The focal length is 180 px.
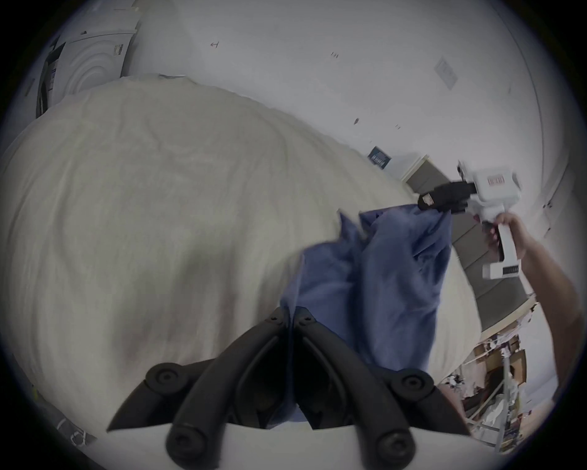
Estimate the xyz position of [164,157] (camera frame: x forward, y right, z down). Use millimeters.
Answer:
(188, -183, -109)

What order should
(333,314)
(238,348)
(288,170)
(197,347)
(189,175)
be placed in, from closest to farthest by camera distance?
(238,348), (197,347), (333,314), (189,175), (288,170)

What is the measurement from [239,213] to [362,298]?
0.173 m

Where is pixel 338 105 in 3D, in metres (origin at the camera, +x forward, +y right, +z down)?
(0.832, 0.267, -0.769)

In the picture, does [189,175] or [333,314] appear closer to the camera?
[333,314]

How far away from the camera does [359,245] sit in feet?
0.841

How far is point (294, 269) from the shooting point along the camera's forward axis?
192 millimetres

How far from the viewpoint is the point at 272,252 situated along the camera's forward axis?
19.0 centimetres

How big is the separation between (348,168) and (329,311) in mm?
509

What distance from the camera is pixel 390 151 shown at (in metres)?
1.040

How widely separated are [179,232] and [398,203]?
736 mm

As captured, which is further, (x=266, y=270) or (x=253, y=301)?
(x=266, y=270)

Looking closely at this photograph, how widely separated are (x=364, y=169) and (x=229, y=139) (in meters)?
0.585

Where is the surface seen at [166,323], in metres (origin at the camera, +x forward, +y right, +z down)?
(0.099, -0.096, 0.067)

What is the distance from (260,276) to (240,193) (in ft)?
0.379

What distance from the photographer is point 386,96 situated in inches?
29.78

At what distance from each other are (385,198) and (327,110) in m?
0.694

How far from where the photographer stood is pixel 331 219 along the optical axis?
0.289 metres

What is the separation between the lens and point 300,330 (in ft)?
0.255

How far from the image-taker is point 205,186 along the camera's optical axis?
197mm

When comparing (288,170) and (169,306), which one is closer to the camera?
(169,306)

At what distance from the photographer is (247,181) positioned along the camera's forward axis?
0.792ft

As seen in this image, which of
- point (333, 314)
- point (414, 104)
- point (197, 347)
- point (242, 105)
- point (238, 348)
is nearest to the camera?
point (238, 348)
